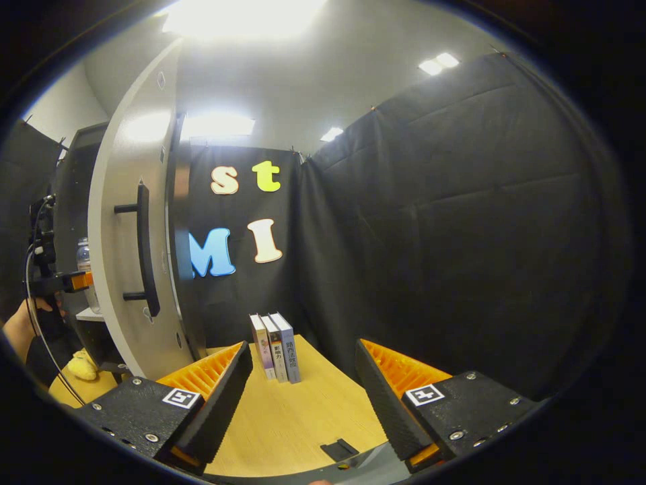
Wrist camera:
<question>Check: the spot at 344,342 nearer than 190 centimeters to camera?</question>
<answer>yes</answer>
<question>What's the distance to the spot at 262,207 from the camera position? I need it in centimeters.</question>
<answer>124.5 centimeters</answer>
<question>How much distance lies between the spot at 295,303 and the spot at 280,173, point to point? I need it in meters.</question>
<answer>0.956 meters</answer>
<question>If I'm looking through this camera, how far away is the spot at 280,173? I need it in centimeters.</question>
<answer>136.9 centimeters</answer>
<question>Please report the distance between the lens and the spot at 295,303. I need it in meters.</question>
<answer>1.199 meters</answer>
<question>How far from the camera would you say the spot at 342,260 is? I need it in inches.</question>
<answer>46.1 inches</answer>
